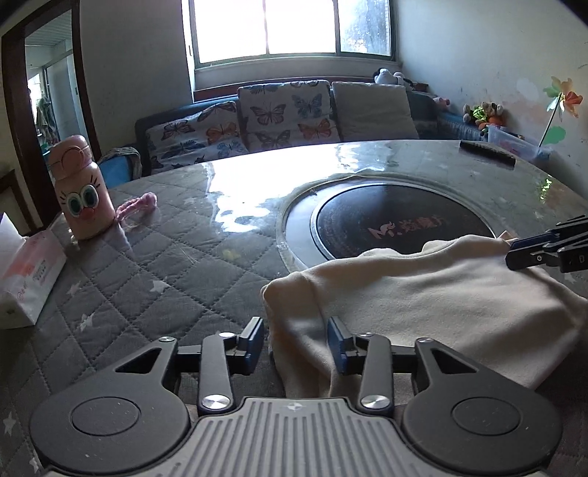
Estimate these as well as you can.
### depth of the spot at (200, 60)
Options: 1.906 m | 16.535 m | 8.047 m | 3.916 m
1.906 m

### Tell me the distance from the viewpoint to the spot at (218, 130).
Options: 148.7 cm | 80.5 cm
148.7 cm

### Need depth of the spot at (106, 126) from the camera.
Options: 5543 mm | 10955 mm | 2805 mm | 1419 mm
1419 mm

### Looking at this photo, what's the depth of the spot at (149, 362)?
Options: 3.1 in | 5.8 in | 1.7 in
3.1 in

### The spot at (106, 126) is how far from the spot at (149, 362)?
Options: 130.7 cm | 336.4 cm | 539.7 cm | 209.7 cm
209.7 cm

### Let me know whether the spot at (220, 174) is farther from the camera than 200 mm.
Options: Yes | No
Yes

